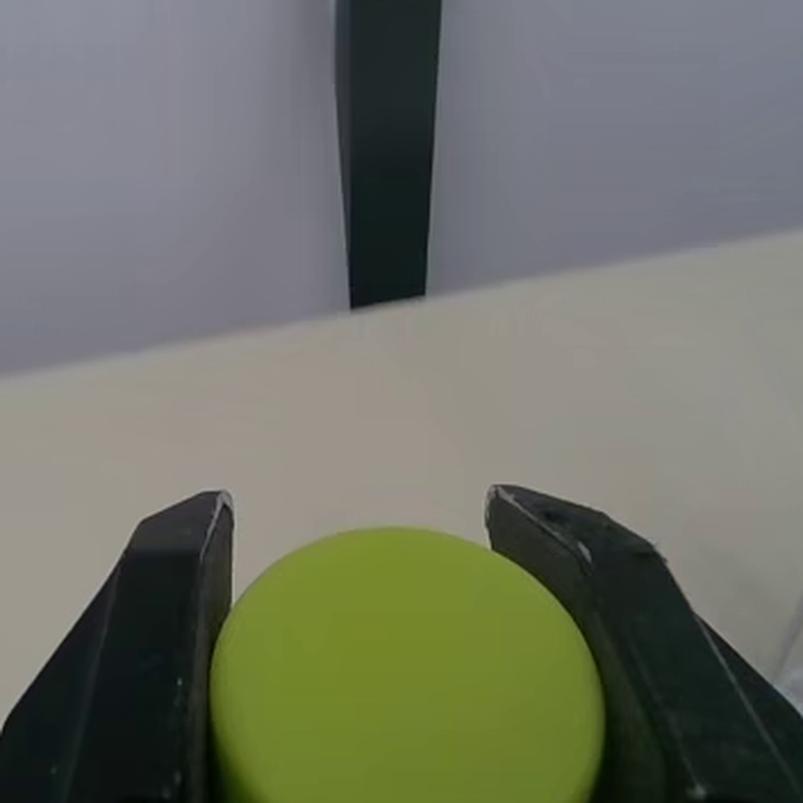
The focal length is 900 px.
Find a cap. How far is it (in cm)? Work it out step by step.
Location: (410, 713)
Edges: (217, 751), (601, 751)
Size in pixels = 601 − 217 = 384 px
Physical size ≈ 2.8 cm
Distance = focal length × physical size ÷ size in pixels = 900 × 2.8 ÷ 384 = 6.6 cm
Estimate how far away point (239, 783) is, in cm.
6.4
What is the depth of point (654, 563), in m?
0.075
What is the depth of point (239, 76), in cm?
62.8
